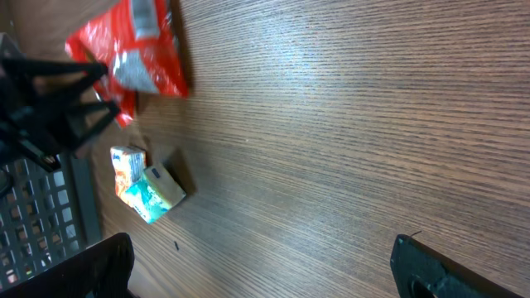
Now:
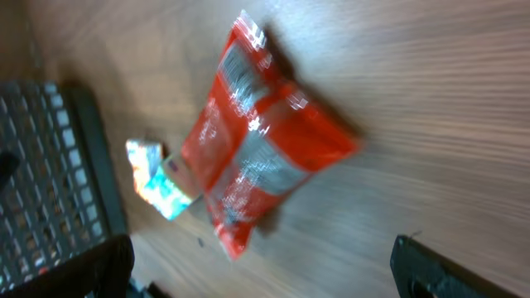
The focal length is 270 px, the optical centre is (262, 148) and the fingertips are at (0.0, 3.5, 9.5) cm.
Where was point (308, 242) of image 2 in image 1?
[271, 246]
